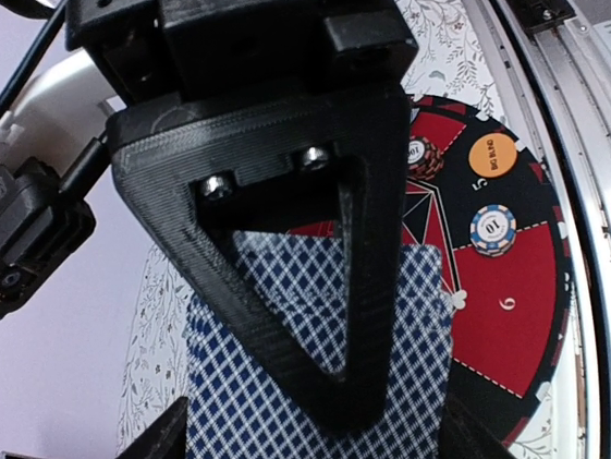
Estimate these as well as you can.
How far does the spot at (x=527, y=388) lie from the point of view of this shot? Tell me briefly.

Maybe 22.5 centimeters.

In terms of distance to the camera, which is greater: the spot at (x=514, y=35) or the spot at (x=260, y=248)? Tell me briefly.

The spot at (x=514, y=35), it's more distant.

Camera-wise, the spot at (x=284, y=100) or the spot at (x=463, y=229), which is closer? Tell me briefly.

Looks like the spot at (x=284, y=100).

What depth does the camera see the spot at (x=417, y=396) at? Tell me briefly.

It's about 7.6 centimeters away.

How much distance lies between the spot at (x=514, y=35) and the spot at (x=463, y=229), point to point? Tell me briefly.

That's roughly 27.1 centimeters.

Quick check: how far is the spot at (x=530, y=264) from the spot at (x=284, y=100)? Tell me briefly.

roughly 26.8 centimeters

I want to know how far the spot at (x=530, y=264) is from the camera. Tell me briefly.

Maybe 25.9 centimeters.

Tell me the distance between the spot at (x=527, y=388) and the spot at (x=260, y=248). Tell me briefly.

~25.0 centimeters

